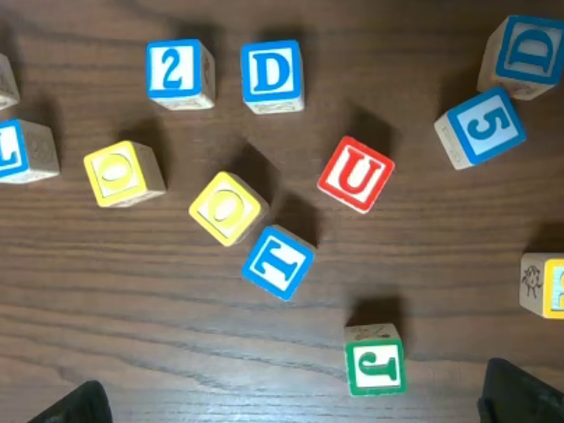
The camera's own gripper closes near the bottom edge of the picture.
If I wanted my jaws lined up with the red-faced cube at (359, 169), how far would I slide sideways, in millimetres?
38 millimetres to the right
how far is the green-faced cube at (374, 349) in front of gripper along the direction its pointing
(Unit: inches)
4.8 inches
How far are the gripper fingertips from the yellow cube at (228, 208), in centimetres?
15.7 centimetres
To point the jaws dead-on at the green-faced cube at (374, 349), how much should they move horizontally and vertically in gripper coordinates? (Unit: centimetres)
4.8 centimetres to the right; 7.7 centimetres down
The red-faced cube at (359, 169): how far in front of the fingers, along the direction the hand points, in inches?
6.1 inches
